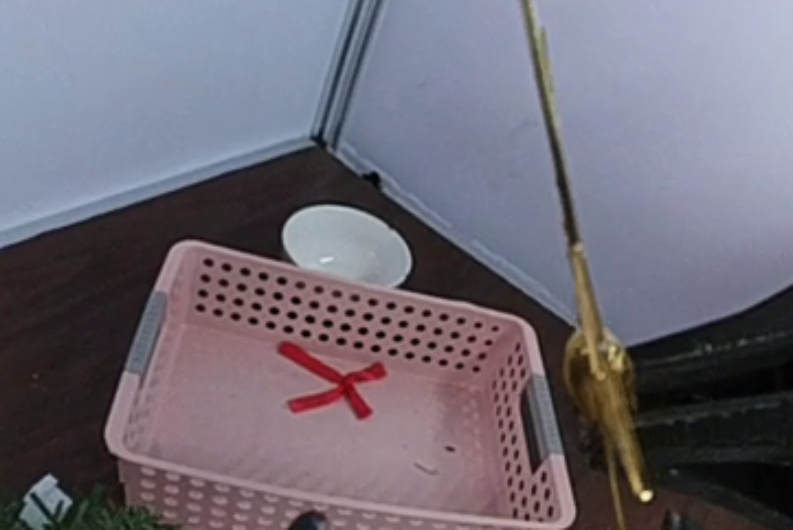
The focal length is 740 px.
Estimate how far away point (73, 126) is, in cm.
60.2
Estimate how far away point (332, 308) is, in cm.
57.4
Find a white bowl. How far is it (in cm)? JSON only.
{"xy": [348, 247], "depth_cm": 66.6}
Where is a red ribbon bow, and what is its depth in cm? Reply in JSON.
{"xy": [332, 379], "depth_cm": 57.6}
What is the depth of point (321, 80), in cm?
89.2
